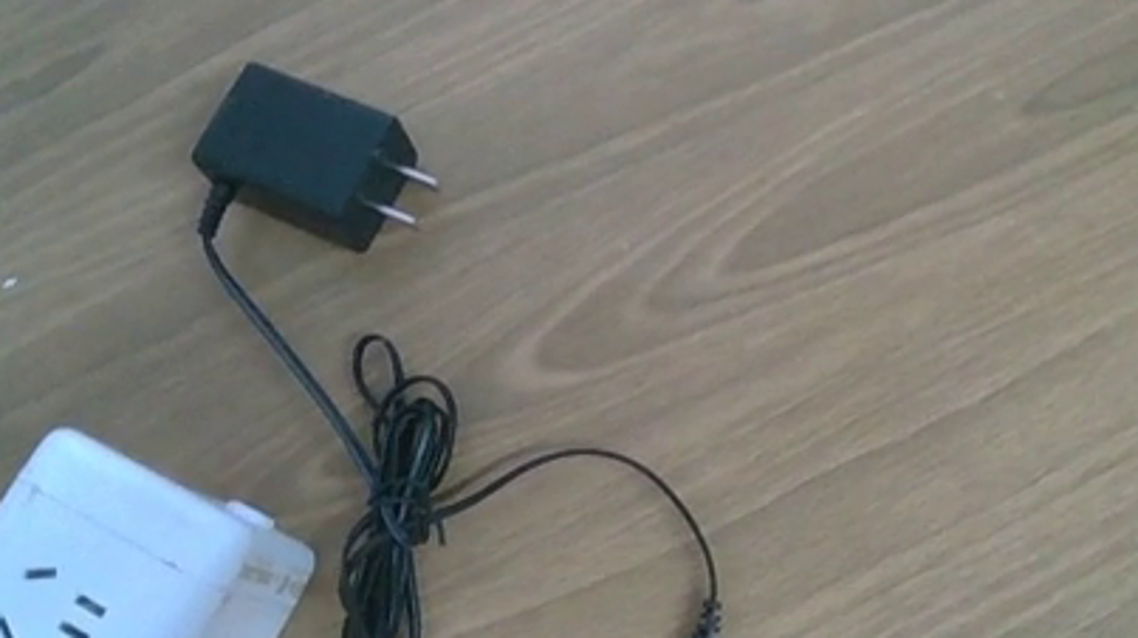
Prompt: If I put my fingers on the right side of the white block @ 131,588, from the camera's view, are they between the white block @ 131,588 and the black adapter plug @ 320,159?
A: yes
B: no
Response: A: yes

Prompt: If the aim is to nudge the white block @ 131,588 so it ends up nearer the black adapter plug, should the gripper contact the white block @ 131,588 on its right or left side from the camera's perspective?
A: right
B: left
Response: B: left

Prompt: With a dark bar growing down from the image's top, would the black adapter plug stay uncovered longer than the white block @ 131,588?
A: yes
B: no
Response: B: no

